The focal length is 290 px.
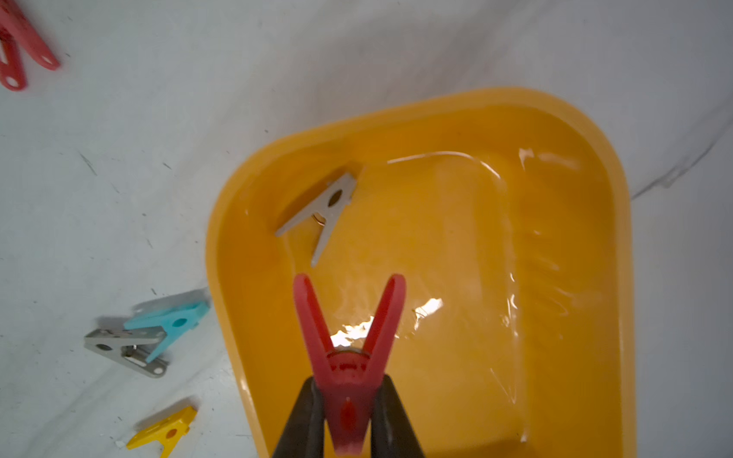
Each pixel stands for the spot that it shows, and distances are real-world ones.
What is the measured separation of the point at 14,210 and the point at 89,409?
146 mm

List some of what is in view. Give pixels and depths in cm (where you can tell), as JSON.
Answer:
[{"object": "yellow-orange storage box", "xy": [460, 259], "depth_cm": 18.1}, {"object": "red clothespin", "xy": [349, 362]}, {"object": "grey clothespin", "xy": [326, 210], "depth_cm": 16.7}]

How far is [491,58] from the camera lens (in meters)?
0.163

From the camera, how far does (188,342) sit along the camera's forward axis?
0.651ft

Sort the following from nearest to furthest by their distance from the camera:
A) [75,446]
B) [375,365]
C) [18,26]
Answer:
1. [375,365]
2. [18,26]
3. [75,446]

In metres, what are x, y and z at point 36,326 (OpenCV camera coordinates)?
(-0.242, 0.066, 0.197)

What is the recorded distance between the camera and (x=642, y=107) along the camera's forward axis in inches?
6.63

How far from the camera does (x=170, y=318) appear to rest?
186mm

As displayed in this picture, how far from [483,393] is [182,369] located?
0.689 ft

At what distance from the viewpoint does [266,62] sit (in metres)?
0.163

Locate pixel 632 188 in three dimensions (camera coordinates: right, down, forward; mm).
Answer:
(152, -22, 176)

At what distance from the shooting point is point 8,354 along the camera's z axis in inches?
7.96

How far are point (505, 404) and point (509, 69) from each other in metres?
0.194

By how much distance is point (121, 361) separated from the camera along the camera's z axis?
0.196 m

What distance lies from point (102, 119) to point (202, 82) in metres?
0.069

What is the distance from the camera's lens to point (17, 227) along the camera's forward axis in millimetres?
183

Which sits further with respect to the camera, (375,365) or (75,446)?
(75,446)

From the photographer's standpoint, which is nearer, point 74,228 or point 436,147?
point 436,147
